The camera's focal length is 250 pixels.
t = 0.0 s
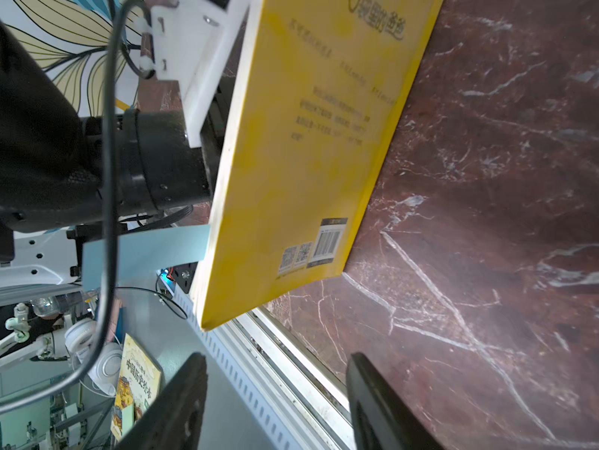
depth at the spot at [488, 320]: 7.0 inches
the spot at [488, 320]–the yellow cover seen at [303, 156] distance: 6.2 inches
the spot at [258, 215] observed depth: 5.1 inches
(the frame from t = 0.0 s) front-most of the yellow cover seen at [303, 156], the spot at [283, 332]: the yellow cover seen at [303, 156]
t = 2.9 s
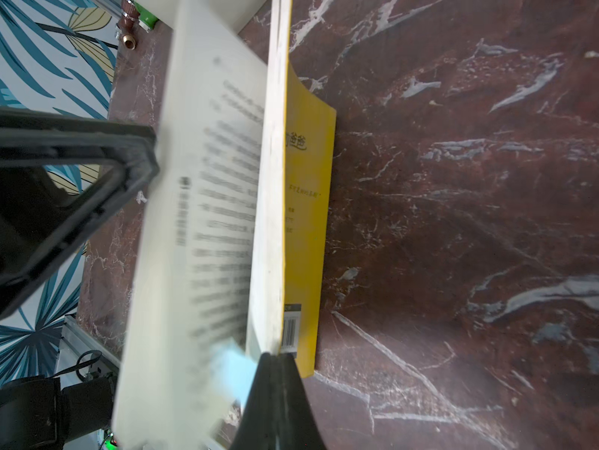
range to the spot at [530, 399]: 5.9 inches
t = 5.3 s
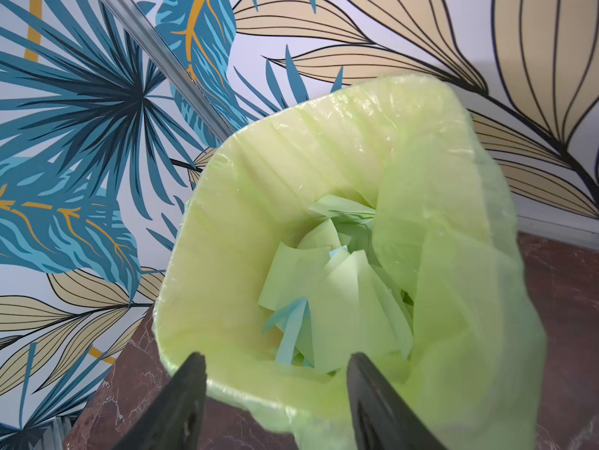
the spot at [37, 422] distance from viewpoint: 19.7 inches
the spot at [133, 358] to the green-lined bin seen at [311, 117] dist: 23.2 inches
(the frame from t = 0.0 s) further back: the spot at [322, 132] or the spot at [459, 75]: the spot at [459, 75]
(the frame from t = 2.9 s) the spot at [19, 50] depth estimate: 18.2 inches
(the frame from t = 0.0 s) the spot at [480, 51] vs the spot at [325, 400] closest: the spot at [480, 51]
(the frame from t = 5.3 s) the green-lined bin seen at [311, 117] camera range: 8.9 inches
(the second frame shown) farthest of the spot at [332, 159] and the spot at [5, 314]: the spot at [332, 159]
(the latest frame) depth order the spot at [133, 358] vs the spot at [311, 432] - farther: the spot at [133, 358]
